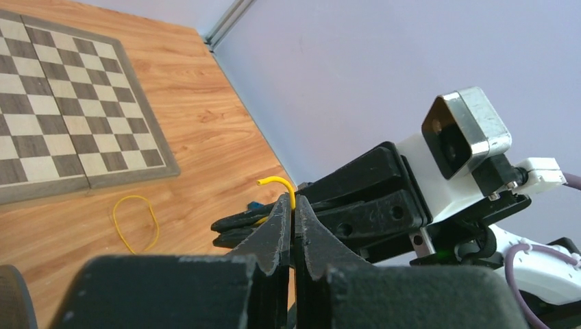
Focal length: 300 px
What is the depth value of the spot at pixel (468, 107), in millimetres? 159 millimetres
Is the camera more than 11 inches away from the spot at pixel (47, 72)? yes
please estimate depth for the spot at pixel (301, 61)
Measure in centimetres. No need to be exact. 79 centimetres
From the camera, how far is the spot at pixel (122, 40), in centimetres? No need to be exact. 59 centimetres
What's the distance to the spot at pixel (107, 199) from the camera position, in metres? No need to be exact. 0.41 metres
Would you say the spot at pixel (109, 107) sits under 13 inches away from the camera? no
